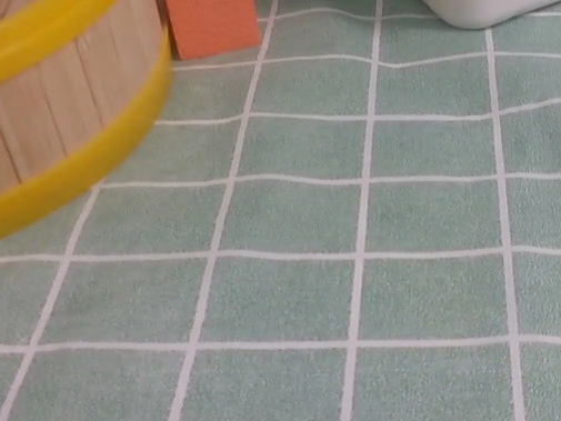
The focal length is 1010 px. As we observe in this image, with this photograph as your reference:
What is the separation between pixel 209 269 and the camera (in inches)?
13.09

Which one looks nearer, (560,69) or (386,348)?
(386,348)

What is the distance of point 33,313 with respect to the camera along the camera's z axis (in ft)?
1.07

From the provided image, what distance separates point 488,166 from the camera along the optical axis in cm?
35.6

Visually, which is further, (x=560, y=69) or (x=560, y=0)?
(x=560, y=0)

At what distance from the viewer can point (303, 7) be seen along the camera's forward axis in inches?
18.21

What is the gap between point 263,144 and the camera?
383mm

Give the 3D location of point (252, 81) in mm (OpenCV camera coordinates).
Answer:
(-11, -52, 420)

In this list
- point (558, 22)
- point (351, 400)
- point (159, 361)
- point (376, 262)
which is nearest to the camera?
point (351, 400)

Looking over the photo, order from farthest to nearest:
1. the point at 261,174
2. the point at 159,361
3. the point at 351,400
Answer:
the point at 261,174, the point at 159,361, the point at 351,400

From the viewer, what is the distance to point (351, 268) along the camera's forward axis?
324 millimetres

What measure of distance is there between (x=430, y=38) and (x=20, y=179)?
18.0 cm

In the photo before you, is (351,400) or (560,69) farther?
(560,69)

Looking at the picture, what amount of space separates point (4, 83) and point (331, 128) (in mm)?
118

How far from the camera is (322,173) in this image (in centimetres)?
36.5

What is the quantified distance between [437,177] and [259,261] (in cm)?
7.2

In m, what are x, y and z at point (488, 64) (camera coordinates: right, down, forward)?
(0.084, -0.059, 0.409)

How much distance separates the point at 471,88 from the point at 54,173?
160 millimetres

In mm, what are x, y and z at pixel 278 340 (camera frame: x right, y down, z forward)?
(-1, 39, 303)

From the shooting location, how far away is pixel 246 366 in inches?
11.66

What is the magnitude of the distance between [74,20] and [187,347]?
0.387ft

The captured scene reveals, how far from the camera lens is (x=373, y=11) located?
17.82 inches

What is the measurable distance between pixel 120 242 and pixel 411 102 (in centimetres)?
12.6
